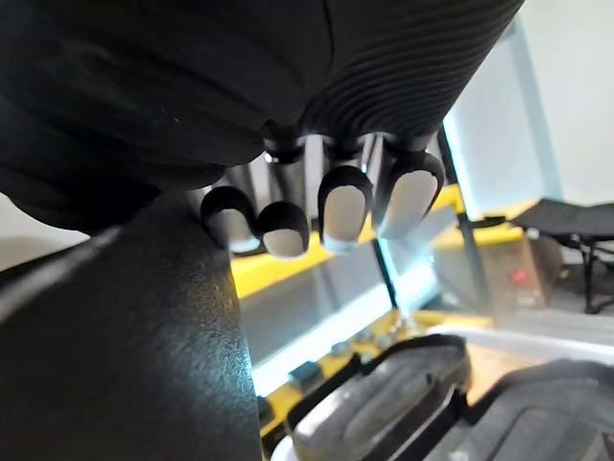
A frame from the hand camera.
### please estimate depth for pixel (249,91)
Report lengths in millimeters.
Roughly 61 millimeters.

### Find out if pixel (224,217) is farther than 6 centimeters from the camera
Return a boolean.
True

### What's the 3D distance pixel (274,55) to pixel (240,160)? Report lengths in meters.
They're about 0.029 meters apart.

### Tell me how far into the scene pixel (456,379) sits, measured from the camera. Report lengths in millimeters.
395 millimeters, roughly.

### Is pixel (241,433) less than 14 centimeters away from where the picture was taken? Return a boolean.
True

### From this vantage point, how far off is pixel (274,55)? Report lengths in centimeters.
About 5.6 centimeters.

